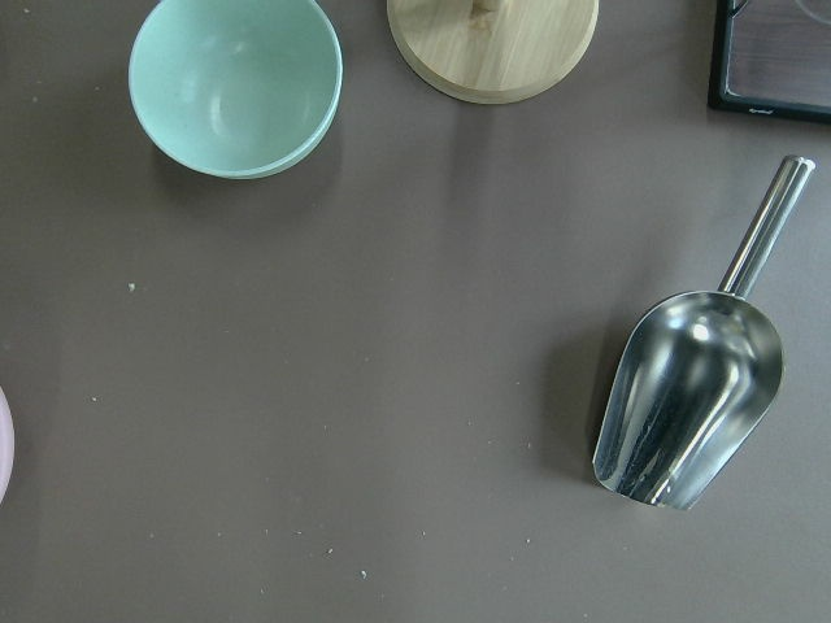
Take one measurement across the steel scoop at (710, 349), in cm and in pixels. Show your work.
Actual size ≈ 23.6 cm
Edge pixels: (636, 499), (806, 158)
Apparent size = √((806 − 636)² + (499 − 158)²) = 381 px
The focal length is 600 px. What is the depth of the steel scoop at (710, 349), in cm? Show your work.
Depth = focal length × actual size ÷ apparent size = 600 × 23.6 ÷ 381 = 37.2 cm
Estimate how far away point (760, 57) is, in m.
0.42
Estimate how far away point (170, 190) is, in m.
0.43
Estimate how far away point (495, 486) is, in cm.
41.0
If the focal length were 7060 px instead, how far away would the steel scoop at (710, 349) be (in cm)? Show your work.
Depth = focal length × actual size ÷ apparent size = 7060 × 23.6 ÷ 381 = 437.3 cm
